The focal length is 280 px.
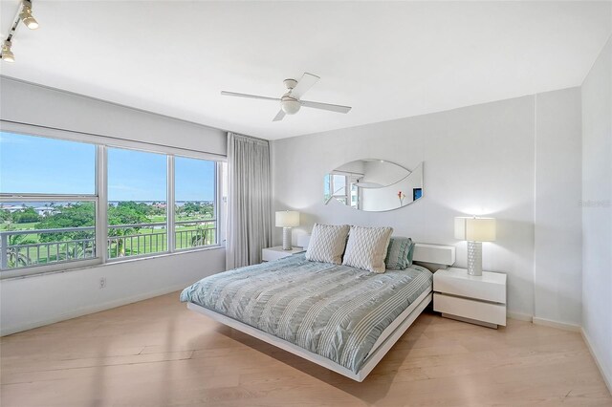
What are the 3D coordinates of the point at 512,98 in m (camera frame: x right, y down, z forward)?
(2.31, -1.18, 3.14)

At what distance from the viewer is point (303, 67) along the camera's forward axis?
2.40 meters

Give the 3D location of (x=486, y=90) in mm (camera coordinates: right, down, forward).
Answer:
(1875, -1179, 2908)

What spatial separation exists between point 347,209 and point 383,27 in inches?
111

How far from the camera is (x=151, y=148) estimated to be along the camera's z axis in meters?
3.83

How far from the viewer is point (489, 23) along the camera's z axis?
1824 millimetres

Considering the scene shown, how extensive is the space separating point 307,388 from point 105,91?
11.3ft

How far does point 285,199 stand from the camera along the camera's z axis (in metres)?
5.16

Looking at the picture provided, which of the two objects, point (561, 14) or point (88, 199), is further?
point (88, 199)

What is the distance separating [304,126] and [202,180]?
1895 mm

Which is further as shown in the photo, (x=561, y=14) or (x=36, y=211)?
(x=36, y=211)

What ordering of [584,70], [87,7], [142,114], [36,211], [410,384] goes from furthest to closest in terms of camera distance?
[142,114]
[36,211]
[584,70]
[410,384]
[87,7]

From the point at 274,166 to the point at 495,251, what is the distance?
3683 millimetres

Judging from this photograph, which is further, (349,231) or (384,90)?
(349,231)

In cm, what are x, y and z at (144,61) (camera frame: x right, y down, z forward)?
(-135, -119, 233)

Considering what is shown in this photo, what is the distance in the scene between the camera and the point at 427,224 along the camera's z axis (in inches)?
145

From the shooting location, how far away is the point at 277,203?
5.28 m

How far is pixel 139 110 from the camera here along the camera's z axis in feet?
12.0

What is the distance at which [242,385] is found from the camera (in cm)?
202

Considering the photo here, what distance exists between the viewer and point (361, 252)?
3291mm

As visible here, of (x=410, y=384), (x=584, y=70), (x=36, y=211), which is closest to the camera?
(x=410, y=384)

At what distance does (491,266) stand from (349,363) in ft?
7.99

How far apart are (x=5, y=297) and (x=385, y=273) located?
3842 millimetres
